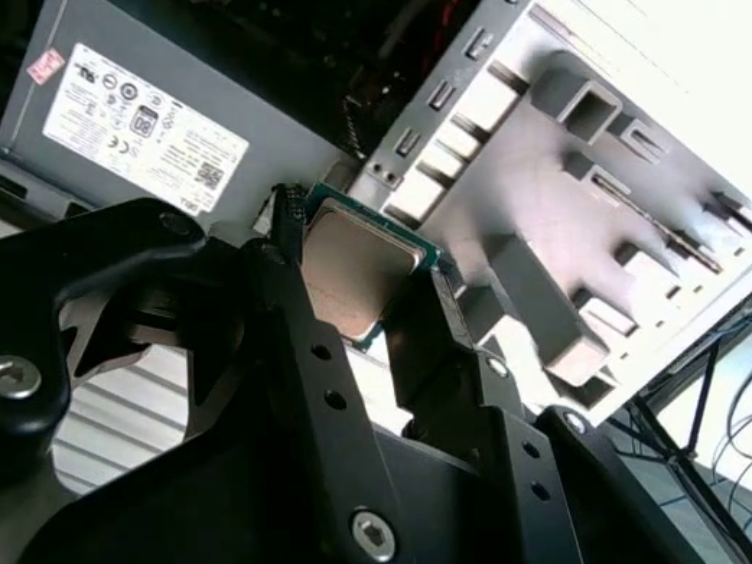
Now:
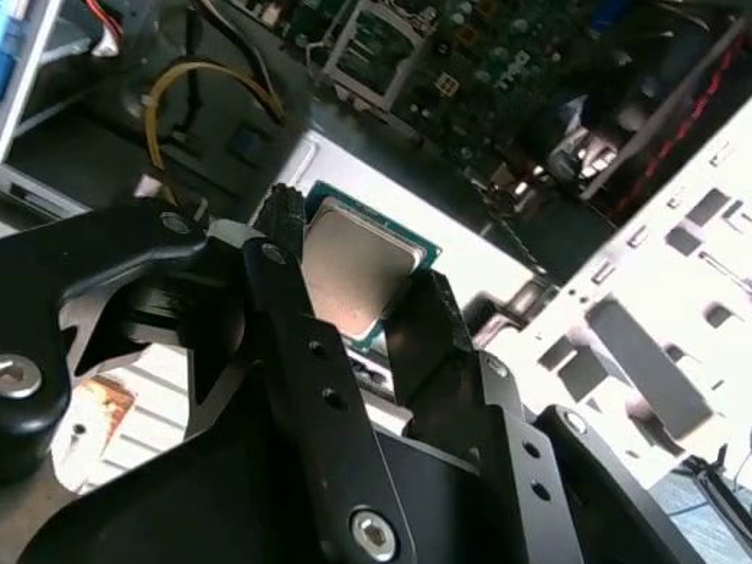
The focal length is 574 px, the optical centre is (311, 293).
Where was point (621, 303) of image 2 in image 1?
[519, 237]
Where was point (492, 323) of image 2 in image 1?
hidden
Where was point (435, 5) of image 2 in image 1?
out of view
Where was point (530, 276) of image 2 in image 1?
[337, 155]
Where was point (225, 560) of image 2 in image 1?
on the gripper
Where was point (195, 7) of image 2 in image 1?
out of view
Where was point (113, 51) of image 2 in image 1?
out of view
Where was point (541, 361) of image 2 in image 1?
hidden
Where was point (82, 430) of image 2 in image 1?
out of view
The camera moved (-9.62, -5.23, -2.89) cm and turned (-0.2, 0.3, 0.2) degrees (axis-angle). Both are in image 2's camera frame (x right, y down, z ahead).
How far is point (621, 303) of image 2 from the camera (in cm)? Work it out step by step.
Same point in image 1: (519, 237)
Lens distortion: small
Without the rotation = (519, 237) rotated by (0.2, -0.3, -0.2) degrees = (515, 234)
Parallax in x = 515 − 621 = -106 px
Pixels from centre = 515 − 311 = 204 px
Depth = (focal length × move right − pixels from centre × move ahead) ÷ parallax = (574 × (-9.62) − 204 × (-2.89)) ÷ (-106) = (-5521.88 − (-589.56)) ÷ (-106) = -4932.32 ÷ (-106) = 46.5 cm
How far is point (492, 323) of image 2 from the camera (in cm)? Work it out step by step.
Same point in image 1: hidden, so can't triangulate
Estimated depth ≈ 28.0 cm
